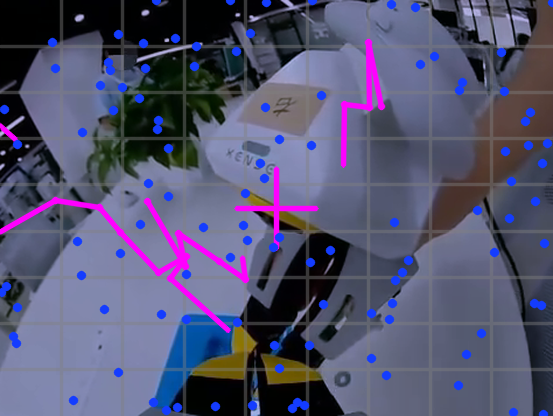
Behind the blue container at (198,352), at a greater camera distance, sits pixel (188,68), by 25cm.
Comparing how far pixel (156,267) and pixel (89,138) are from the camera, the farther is pixel (89,138).
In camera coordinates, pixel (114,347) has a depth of 28cm.
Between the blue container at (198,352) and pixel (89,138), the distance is 298cm.
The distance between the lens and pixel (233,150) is 6cm.
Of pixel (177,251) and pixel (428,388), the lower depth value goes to pixel (428,388).
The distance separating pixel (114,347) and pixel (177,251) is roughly 21cm.
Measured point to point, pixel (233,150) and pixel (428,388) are 25cm apart.
